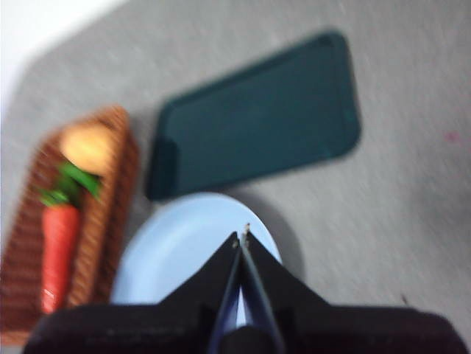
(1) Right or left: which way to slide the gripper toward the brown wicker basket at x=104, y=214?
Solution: The lateral correction needed for the brown wicker basket at x=104, y=214 is to the left.
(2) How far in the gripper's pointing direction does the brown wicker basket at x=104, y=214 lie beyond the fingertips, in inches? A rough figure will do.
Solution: The axial distance from the jaws to the brown wicker basket at x=104, y=214 is 9 inches.
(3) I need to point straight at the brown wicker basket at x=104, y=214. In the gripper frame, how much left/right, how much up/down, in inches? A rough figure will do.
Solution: Aligning the claw with the brown wicker basket at x=104, y=214 in the gripper's frame takes 6 inches to the left and 4 inches down.
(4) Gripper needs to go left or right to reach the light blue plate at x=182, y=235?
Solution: The lateral correction needed for the light blue plate at x=182, y=235 is to the left.
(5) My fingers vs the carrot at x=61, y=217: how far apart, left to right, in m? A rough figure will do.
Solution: Lining my fingers up with the carrot at x=61, y=217 takes a sideways move of 0.24 metres to the left.
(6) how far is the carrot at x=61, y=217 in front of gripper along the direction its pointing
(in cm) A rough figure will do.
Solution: Moving straight along its axis, the tool tip reaches the level of the carrot at x=61, y=217 after 29 centimetres.
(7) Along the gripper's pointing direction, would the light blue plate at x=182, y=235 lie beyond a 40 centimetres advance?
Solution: No.
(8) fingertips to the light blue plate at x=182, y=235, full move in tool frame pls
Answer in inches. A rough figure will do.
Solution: Measured from the fingertips in the tool frame, the light blue plate at x=182, y=235 lies 3 inches to the left, 5 inches down and 9 inches forward.
